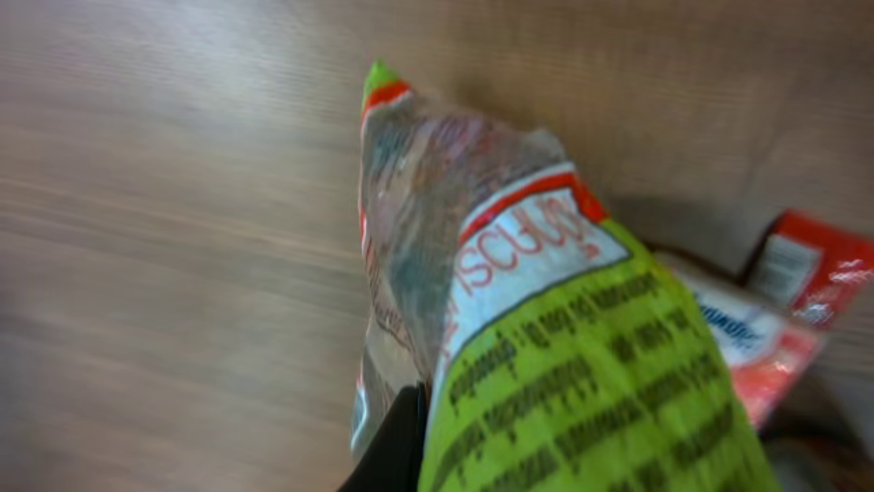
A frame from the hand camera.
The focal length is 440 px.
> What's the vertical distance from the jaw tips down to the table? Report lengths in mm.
103 millimeters.
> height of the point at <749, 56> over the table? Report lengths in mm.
0 millimeters.
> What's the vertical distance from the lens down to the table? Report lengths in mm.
182 millimeters.
